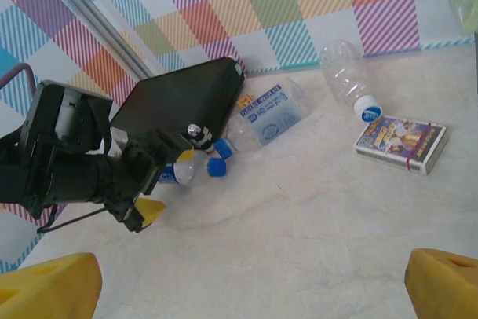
The approach depth from the fingertips to the bottle at (351, 80) is about 343 mm.
The off-center distance of the small printed box at (409, 144) from the gripper centerline is 183 mm to the right.
The forward distance from the fingertips along the gripper's axis to the small printed box at (409, 144) is 252 mm.
